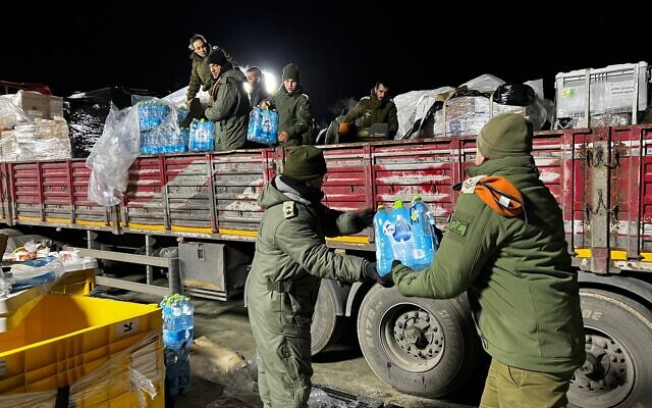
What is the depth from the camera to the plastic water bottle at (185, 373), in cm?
421.5
